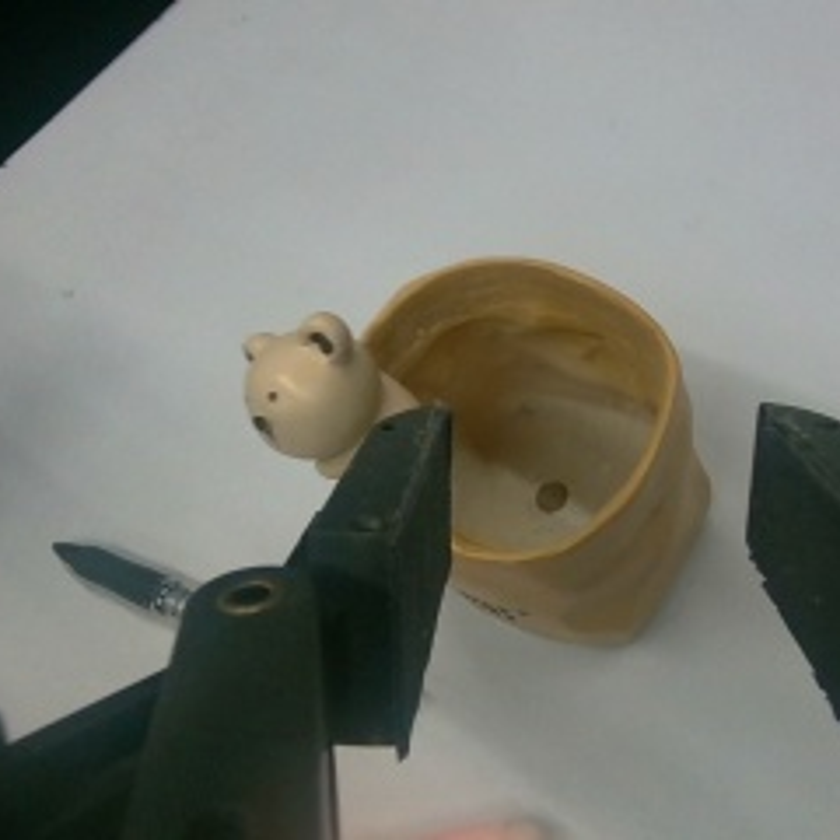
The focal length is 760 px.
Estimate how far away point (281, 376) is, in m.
0.14
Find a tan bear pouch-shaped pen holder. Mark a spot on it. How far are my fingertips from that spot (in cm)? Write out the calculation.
Where the fingertips would meet: pixel (593, 477), depth ≈ 11.2 cm
Tan bear pouch-shaped pen holder: pixel (512, 341), depth ≈ 19.2 cm
Forward = object depth - fingertip depth = 19.2 - 11.2 = 8.0 cm
Right of the fingertips ≈ -1.4 cm
Down from the fingertips ≈ -2.8 cm
Total distance = √(forward² + right² + down²) = √(8.0² + (-1.4)² + (-2.8)²) = 8.6 cm
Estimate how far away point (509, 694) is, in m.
0.20
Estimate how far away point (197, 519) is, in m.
0.26
